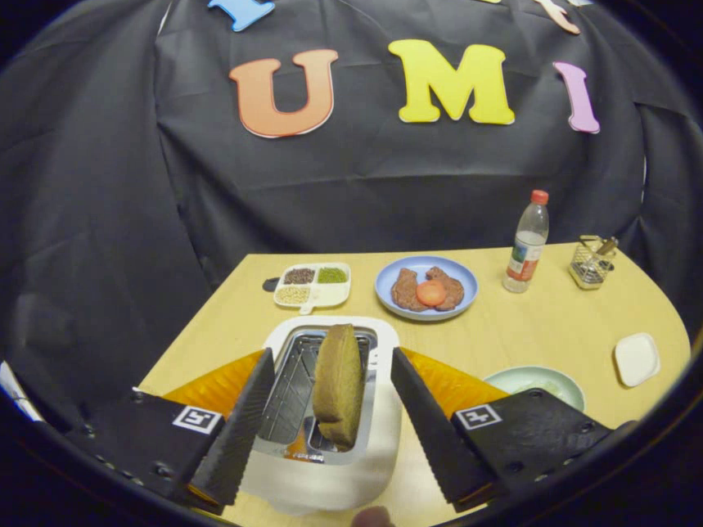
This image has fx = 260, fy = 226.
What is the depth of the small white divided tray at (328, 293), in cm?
58.3
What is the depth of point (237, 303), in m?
0.545
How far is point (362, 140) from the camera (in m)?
0.689
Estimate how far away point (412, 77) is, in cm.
58.7
